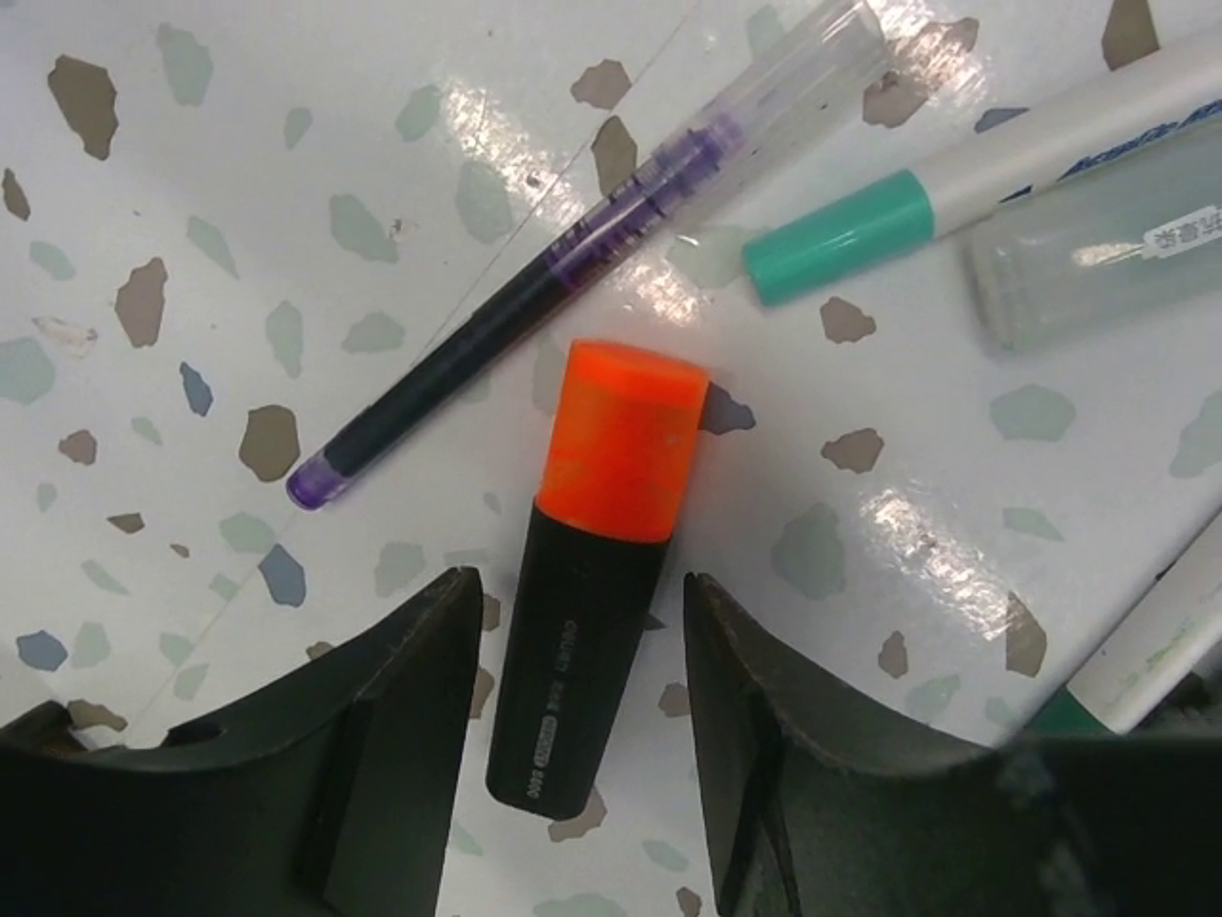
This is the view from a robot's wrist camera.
Width-wise, the orange-capped black marker @ (615, 444) comes in at 2.6 cm.
The Euclidean distance from the teal-tipped white marker @ (860, 220) to the dark blue pen @ (516, 325) measures 6.4 cm.
The camera is separated from the orange-capped black marker @ (615, 444) by 13.1 cm.
